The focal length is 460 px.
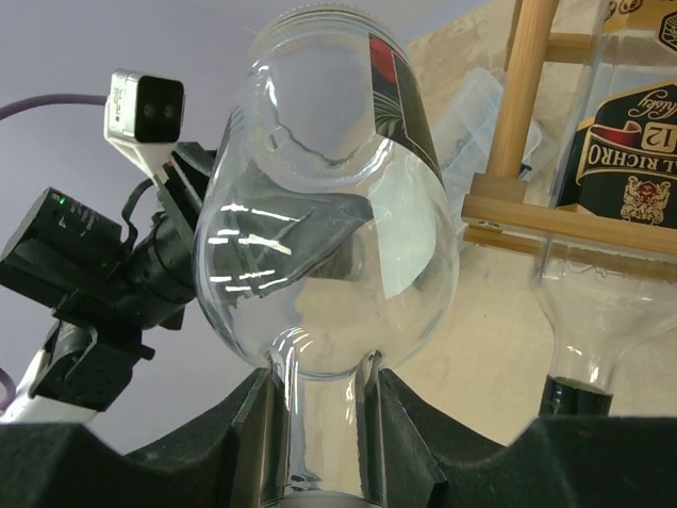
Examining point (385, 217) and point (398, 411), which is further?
point (385, 217)

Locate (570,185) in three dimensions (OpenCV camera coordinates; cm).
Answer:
(10.2, -3.0, 20.4)

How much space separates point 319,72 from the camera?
167 mm

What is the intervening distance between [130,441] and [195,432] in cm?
88.1

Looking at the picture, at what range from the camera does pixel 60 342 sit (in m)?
0.344

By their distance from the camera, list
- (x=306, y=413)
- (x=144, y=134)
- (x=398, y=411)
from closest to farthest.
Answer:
(x=398, y=411) → (x=306, y=413) → (x=144, y=134)

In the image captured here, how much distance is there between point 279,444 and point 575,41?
0.230 meters

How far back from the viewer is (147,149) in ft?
0.961

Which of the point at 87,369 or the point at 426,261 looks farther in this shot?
the point at 87,369

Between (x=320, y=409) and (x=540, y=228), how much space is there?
10.5 cm

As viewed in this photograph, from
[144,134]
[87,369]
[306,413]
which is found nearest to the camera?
[306,413]

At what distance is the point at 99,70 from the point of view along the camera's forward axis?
74.8cm

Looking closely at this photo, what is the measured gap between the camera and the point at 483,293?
484mm

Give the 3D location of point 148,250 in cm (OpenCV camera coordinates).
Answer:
(-13.0, -0.2, 31.2)

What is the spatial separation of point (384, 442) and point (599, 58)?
0.654 ft

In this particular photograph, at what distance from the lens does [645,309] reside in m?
0.195

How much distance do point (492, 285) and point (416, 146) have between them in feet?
1.161

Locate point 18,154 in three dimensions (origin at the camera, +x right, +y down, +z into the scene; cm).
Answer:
(-50.3, -15.6, 71.1)

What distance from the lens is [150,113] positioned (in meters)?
0.293

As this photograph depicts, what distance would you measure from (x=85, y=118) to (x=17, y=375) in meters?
0.434

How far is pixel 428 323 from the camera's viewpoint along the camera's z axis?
0.455 ft

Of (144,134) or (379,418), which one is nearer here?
(379,418)

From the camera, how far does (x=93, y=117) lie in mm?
752
